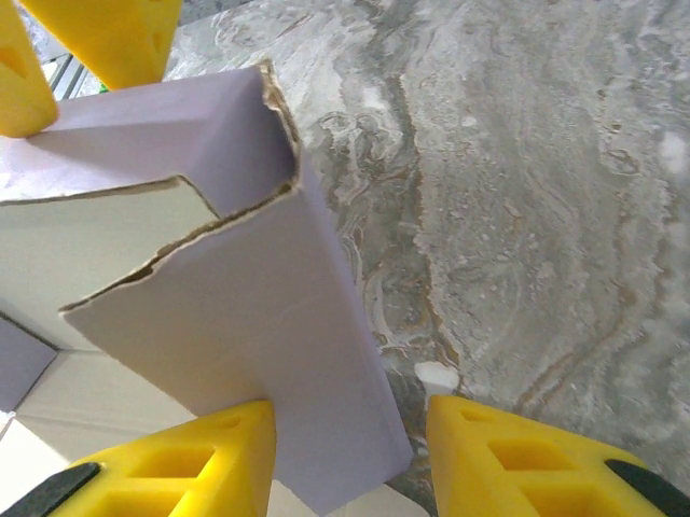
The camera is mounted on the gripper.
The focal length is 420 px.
Find the real distance, not the image one, between point (102, 121) and point (386, 303). Answer in mm. Tell me briefly.
Estimated: 150 millimeters.

Which lies at the greater depth: point (464, 325) or point (456, 168)? Tell me briefly.
I'd go with point (456, 168).

what is distance of point (102, 121) to the camera
Answer in mm. Tell me briefly.
Approximately 90 millimeters.

Let me know the depth of point (661, 246). Answer in mm. Tell me briefly.
Approximately 193 millimeters.

Point (334, 269) or point (386, 303): which one is farther away from the camera? Tell me briefly.
Looks like point (386, 303).

Please give distance of point (464, 325) from point (334, 269). Answer in mm. Tell me briefly.
Estimated: 135 millimeters.

is point (226, 111) closer than 170 millimeters to the camera
True or false?
true

